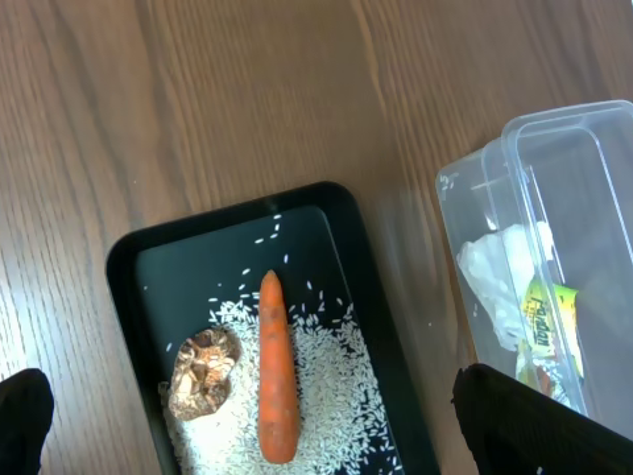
I'm aiming for the carrot near (x=277, y=371): left or right from here? Right.
How far is the carrot near (x=277, y=371) beyond where the jaws currently end, along the gripper axis? Use cm. No need to be exact. Don't use digits. Seventeen centimetres.
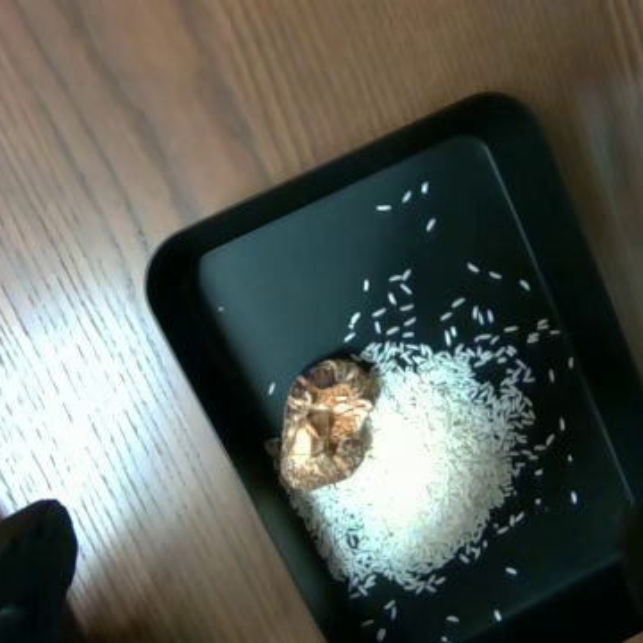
I'm aiming for the rice near (x=443, y=447): left or right from here? Right.
How far is the rice near (x=443, y=447) beyond where the jaws currently end, along the gripper axis? Use cm. No need to be exact. Don't use digits. Seventeen centimetres.
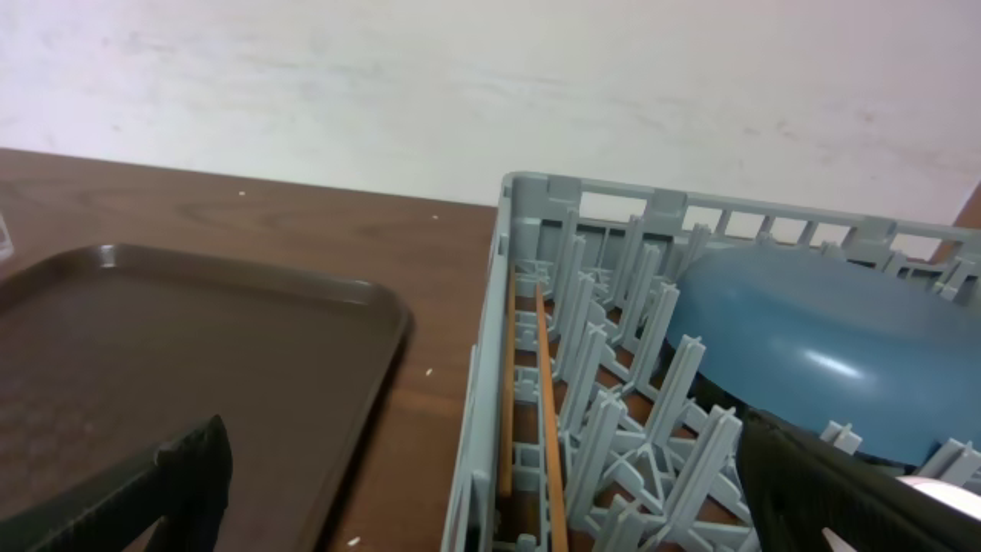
I'm aiming for the chopsticks near (x=551, y=431): left or right from here? Right.
How far is the chopsticks near (x=551, y=431) beyond where the jaws currently end, along the gripper axis? Use cm. No need to be exact. Don't use digits. Fifteen centimetres.
